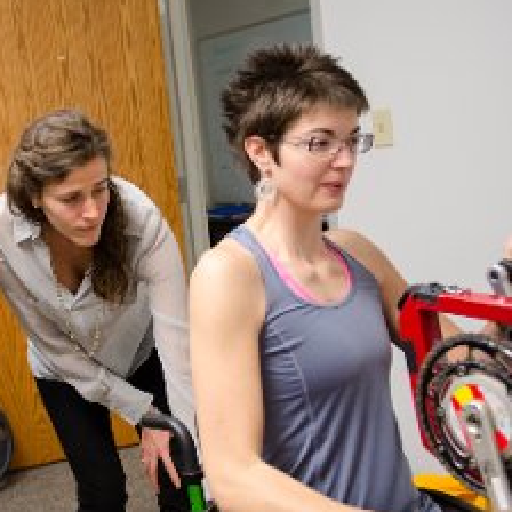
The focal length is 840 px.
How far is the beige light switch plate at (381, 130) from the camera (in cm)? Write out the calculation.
Edge pixels: (380, 107), (384, 147)
True size ≈ 10.7 cm
Apparent size = √((384 − 380)² + (147 − 107)²) = 40 px
Depth = focal length × true size / apparent size = 840 × 10.7 / 40 = 224.7 cm
